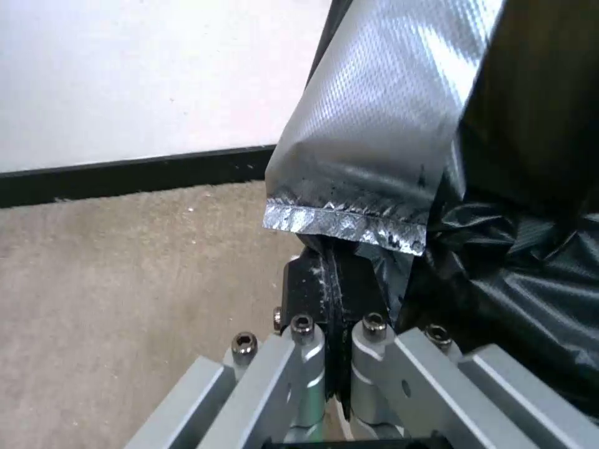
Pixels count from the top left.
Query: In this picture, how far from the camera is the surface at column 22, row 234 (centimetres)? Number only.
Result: 49.0
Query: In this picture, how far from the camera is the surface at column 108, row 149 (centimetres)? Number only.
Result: 50.6
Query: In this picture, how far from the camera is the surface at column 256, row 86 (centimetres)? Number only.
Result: 49.7
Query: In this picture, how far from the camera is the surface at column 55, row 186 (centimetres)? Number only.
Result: 51.4
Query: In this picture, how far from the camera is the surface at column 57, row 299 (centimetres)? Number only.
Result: 42.8
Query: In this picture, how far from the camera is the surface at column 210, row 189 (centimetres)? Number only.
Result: 55.7
